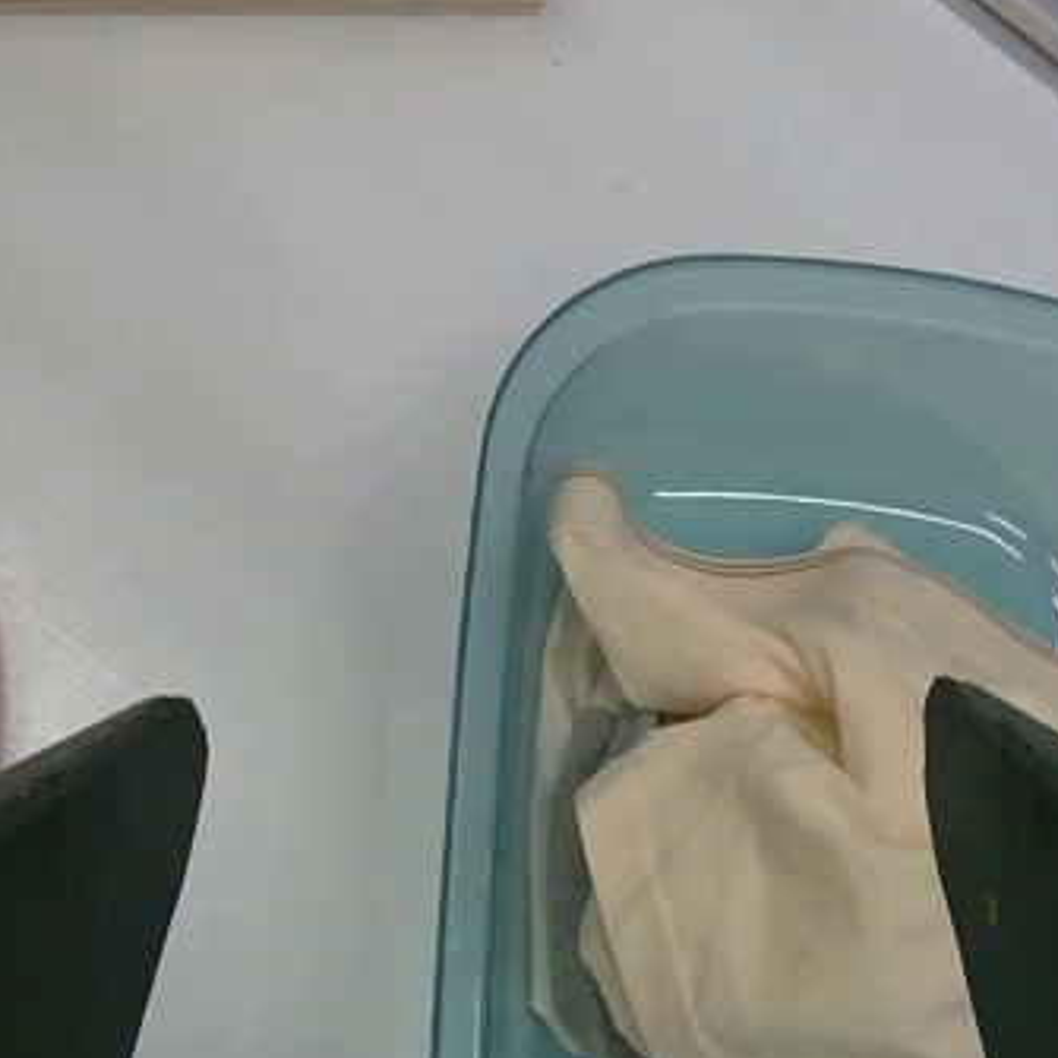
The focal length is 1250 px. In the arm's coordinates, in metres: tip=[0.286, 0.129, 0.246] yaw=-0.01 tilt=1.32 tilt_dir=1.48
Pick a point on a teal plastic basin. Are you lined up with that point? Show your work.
Teal plastic basin: at (1056, 459)
Spot straight below the gripper: (371, 960)
Error right in the picture ≈ 0.203 m
Error up in the picture ≈ 0.152 m
Picture right, in the arm's axes = (cos(yaw), sin(yaw)) = (cos(-0.01), sin(-0.01)) = (1.000, -0.010)
Picture up, in the arm's axes = (-sin(yaw), cos(yaw)) = (0.010, 1.000)
Move = error right × picture right + error up × picture up = 0.203 × (1.000, -0.010) + 0.152 × (0.010, 1.000) = (0.205, 0.150) m
New position = tip + move = (0.286, 0.129) + (0.205, 0.150) = (0.491, 0.279) m
Distance to move = √(0.205² + 0.150²) = 0.254 m
Lined up (within 0.02 m)? 0.254 ≥ 0.02, so no
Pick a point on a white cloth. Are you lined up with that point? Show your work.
White cloth: at (769, 939)
Spot straight below the gripper: (371, 960)
Error right in the picture ≈ 0.086 m
Error up in the picture ≈ -0.003 m
Picture right, in the arm's axes = (cos(yaw), sin(yaw)) = (cos(-0.01), sin(-0.01)) = (1.000, -0.010)
Picture up, in the arm's axes = (-sin(yaw), cos(yaw)) = (0.010, 1.000)
Move = error right × picture right + error up × picture up = 0.086 × (1.000, -0.010) + (-0.003) × (0.010, 1.000) = (0.086, -0.004) m
New position = tip + move = (0.286, 0.129) + (0.086, -0.004) = (0.372, 0.125) m
Distance to move = √(0.086² + (-0.004)²) = 0.086 m
Lined up (within 0.02 m)? 0.086 ≥ 0.02, so no
